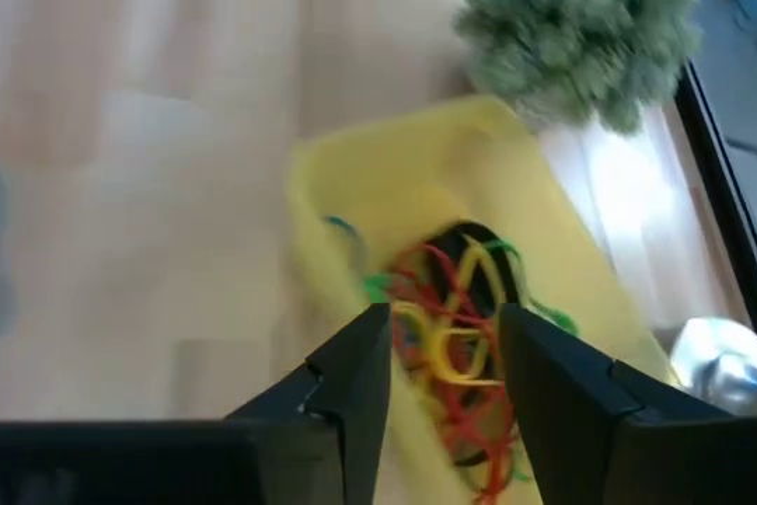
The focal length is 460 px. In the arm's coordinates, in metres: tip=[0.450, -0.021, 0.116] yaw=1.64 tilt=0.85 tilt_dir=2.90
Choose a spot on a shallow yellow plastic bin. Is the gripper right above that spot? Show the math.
Shallow yellow plastic bin: at (435, 167)
Spot straight below the gripper: (344, 395)
Error right in the image ≈ 0.042 m
Error up in the image ≈ 0.130 m
Image right, in the arm's axes = (cos(yaw), sin(yaw)) = (cos(1.64), sin(1.64)) = (-0.069, 0.998)
Image up, in the arm's axes = (-sin(yaw), cos(yaw)) = (-0.998, -0.069)
Move = error right × image right + error up × image up = 0.042 × (-0.069, 0.998) + 0.130 × (-0.998, -0.069) = (-0.133, 0.033) m
Target = tip + move = (0.450, -0.021) + (-0.133, 0.033) = (0.317, 0.012) m
Distance to move = √((-0.133)² + 0.033²) = 0.137 m
Lined up (within 0.02 m)? 0.137 ≥ 0.02, so no
